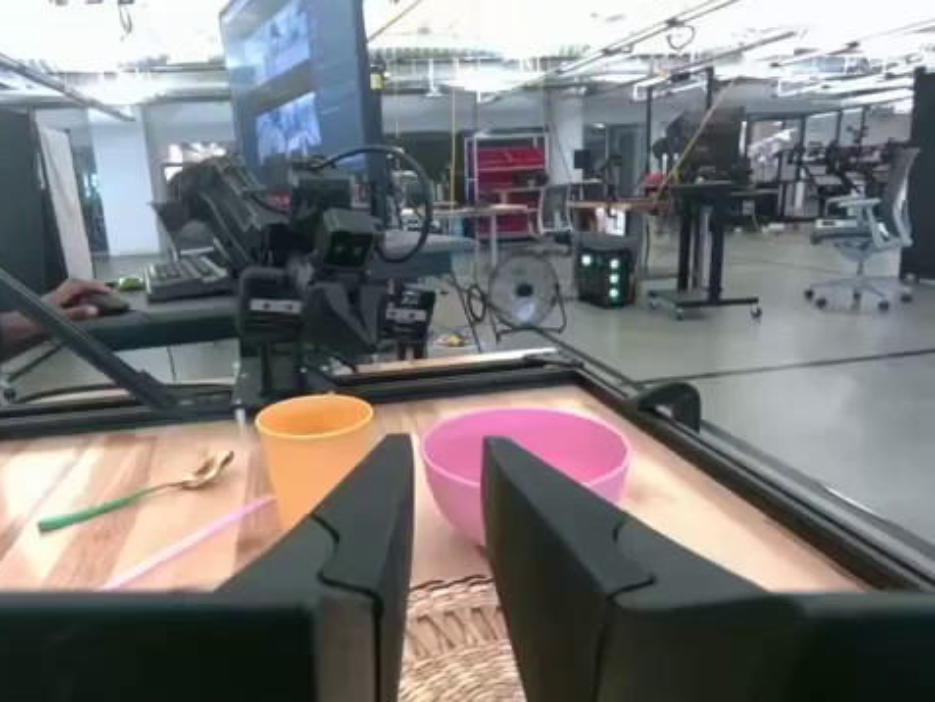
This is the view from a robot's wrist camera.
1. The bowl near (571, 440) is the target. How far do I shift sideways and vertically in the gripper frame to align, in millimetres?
134 mm to the right / 185 mm down
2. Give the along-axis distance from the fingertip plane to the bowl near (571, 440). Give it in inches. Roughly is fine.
About 14 in
